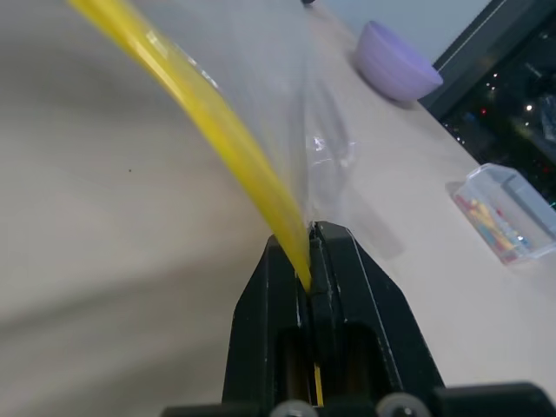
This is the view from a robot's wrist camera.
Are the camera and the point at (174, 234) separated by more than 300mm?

no

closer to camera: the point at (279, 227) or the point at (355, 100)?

the point at (279, 227)

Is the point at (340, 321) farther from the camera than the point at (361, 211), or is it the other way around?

the point at (361, 211)

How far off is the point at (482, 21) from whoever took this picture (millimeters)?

~663mm

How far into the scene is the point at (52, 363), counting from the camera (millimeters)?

~90mm

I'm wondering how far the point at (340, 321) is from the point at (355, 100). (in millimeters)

~354mm

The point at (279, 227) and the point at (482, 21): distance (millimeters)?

~814mm

